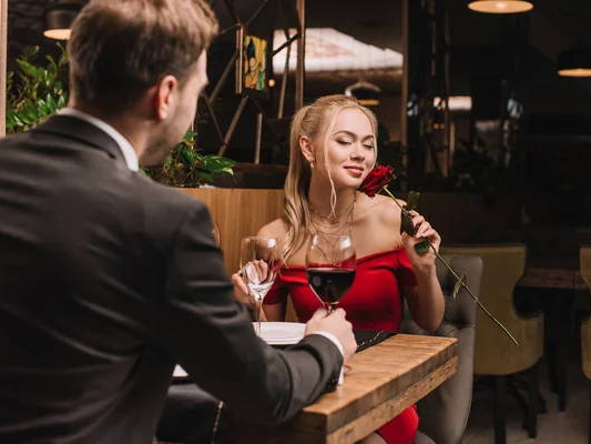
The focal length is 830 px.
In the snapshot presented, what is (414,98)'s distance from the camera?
6799 millimetres

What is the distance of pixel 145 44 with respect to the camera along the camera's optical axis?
3.77ft

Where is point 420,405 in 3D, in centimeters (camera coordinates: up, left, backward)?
(-58, -39, -259)

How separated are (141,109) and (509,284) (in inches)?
128

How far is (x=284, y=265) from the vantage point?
8.37 ft

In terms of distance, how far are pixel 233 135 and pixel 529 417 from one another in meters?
2.14

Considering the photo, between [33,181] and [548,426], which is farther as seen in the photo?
[548,426]

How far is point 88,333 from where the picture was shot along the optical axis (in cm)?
110

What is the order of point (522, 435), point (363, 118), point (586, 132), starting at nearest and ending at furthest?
point (363, 118) < point (522, 435) < point (586, 132)

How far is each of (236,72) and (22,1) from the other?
111 centimetres

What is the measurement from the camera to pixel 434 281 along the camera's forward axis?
2422 millimetres

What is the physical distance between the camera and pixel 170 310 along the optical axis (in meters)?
1.11

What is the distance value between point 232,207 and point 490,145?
608 cm

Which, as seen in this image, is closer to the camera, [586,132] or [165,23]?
[165,23]

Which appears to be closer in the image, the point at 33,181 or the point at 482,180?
the point at 33,181

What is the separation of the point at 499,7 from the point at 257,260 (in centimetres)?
465

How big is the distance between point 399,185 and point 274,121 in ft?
5.66

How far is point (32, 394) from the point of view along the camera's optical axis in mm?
1094

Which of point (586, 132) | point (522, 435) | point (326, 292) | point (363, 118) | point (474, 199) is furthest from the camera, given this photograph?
point (586, 132)

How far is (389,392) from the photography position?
62.3 inches

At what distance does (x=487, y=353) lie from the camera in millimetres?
4116

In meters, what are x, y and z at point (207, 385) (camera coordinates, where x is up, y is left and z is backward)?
(-0.23, 0.12, -1.18)

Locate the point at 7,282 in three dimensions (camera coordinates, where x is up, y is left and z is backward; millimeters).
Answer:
(-79, 379, -1090)
